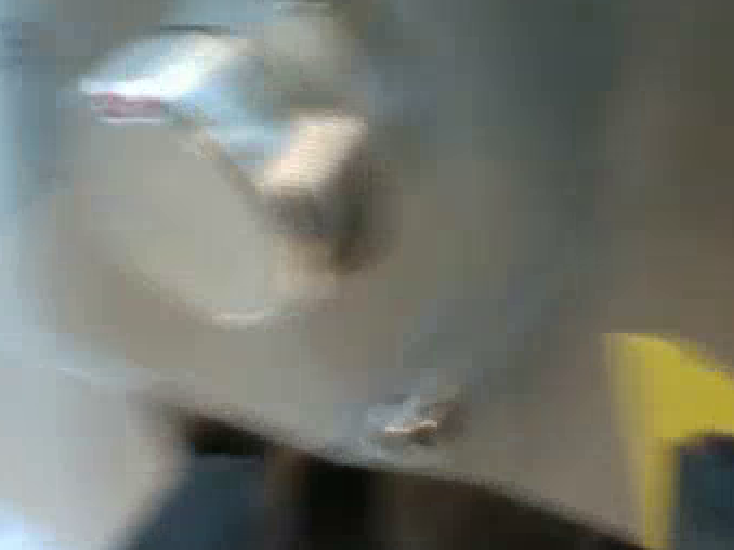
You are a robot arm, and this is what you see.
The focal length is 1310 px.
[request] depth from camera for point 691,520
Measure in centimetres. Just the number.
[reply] 9.9
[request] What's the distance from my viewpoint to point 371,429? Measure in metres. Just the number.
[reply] 0.210
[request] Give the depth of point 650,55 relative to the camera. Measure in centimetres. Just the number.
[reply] 13.9
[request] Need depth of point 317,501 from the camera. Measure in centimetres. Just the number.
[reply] 25.3
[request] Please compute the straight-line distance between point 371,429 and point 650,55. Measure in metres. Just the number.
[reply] 0.091
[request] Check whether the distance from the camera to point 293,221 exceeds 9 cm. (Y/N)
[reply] Y
